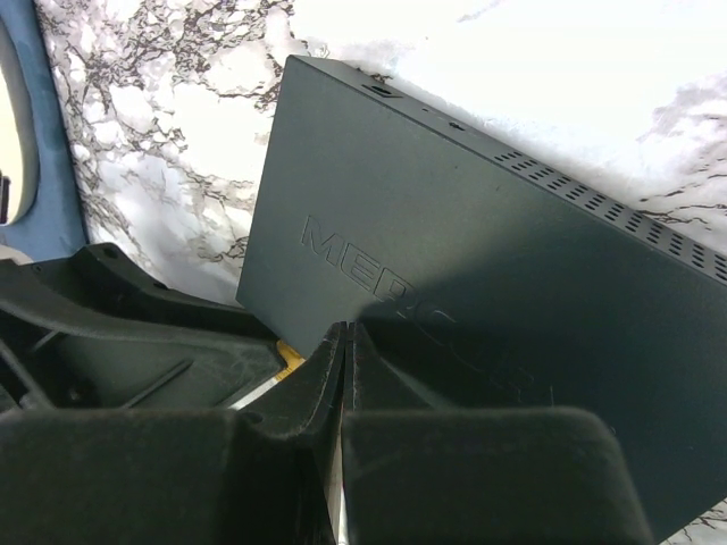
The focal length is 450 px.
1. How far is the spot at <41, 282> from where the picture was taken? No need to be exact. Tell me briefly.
From where the picture was taken, the spot at <41, 282> is about 18 centimetres away.
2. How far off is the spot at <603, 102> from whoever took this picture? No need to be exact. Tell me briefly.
Measured from the camera, the spot at <603, 102> is 11 centimetres away.
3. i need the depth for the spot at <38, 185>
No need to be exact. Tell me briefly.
The spot at <38, 185> is at a depth of 30 centimetres.
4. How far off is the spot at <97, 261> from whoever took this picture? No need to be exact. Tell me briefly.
The range from the camera to the spot at <97, 261> is 21 centimetres.
